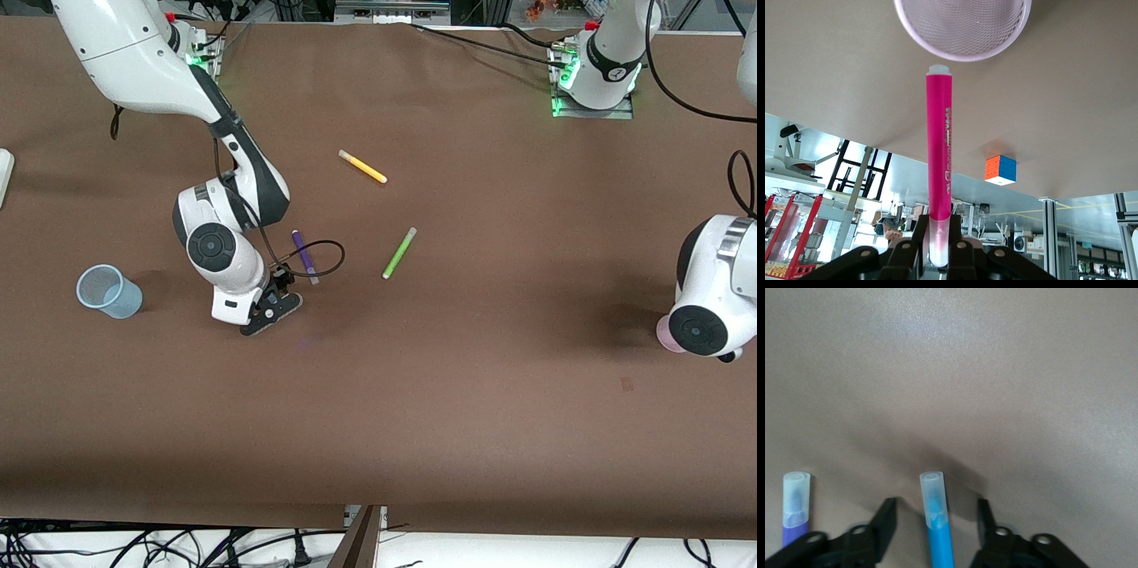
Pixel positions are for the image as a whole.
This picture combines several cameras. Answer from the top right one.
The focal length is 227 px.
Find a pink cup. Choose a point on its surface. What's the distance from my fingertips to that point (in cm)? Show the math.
Where the fingertips would meet: pixel (939, 228), depth: about 16.4 cm
Pink cup: pixel (964, 29), depth: about 18.7 cm
Forward = object depth - fingertip depth = 18.7 - 16.4 = 2.3 cm
Right of the fingertips: about 1.9 cm
Down from the fingertips: about -15.6 cm
Distance = sqrt(forward^2 + right^2 + down^2) = sqrt(2.3^2 + 1.9^2 + (-15.6)^2) = 15.9 cm
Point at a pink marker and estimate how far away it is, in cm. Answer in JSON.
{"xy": [938, 145], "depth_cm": 13.1}
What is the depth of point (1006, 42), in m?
0.159
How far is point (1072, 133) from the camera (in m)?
0.449
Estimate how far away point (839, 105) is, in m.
0.458
